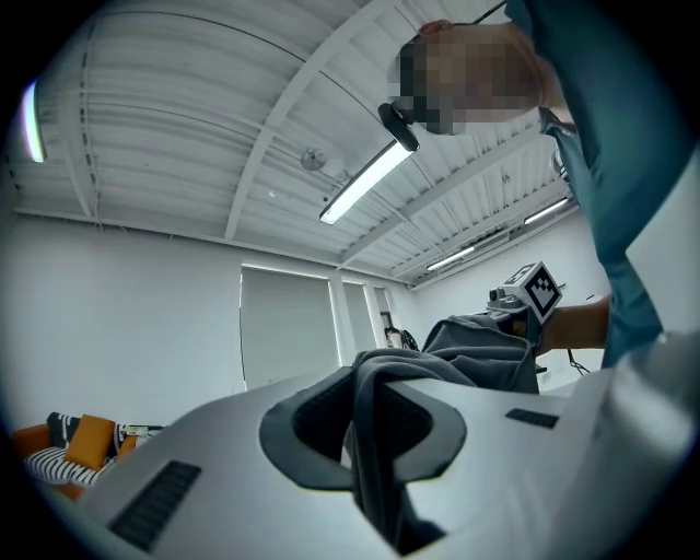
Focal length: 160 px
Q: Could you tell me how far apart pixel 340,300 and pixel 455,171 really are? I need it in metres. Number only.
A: 2.752
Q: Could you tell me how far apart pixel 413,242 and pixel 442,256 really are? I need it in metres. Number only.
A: 1.080
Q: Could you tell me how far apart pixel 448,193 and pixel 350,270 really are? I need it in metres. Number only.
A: 2.363
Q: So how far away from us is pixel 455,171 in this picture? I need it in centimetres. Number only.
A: 174.9
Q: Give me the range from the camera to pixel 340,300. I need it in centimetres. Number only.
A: 304.2
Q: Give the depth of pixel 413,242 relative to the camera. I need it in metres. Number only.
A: 3.296
